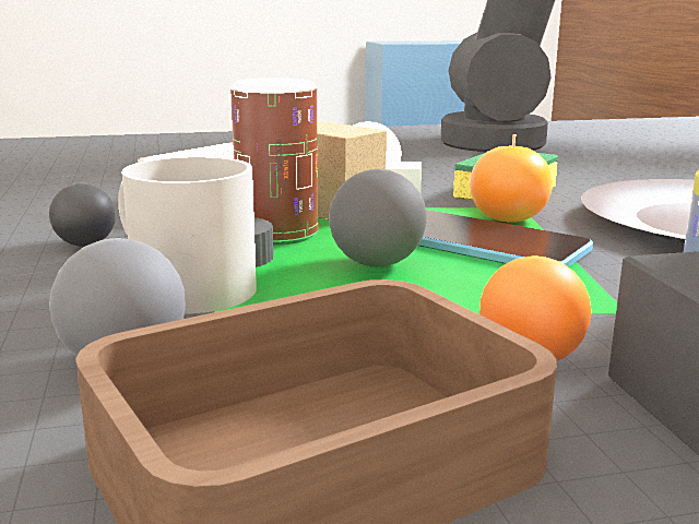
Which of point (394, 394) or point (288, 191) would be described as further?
point (288, 191)

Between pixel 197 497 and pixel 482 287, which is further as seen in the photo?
pixel 482 287

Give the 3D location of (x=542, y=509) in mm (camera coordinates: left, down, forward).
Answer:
(-73, 94, 293)

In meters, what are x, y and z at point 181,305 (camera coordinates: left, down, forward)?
(0.085, 0.022, 0.395)

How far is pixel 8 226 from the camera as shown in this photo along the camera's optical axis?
65.0cm

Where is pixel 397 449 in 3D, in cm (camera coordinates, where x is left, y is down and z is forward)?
(-1.6, 6.3, 26.0)

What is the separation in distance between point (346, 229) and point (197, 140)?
583mm

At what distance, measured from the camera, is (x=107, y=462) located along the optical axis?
28.0 cm

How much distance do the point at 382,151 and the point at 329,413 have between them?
1.209 ft

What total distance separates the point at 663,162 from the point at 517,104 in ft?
0.618

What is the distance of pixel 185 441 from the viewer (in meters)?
0.331

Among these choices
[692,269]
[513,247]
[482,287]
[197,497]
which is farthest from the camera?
[513,247]

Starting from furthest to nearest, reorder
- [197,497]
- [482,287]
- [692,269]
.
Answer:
[482,287]
[692,269]
[197,497]

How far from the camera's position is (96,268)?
37.1 cm

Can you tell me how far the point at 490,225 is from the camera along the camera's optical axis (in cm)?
63.2

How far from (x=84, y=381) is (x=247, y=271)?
205 millimetres

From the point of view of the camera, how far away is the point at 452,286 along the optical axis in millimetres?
520

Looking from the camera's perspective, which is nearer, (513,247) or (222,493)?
(222,493)

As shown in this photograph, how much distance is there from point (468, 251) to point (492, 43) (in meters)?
0.456

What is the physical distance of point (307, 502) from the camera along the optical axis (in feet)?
0.804

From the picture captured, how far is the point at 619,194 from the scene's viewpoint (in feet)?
2.364

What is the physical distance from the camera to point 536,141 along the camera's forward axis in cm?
99.0

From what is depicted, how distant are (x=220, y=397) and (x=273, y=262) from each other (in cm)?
21.8
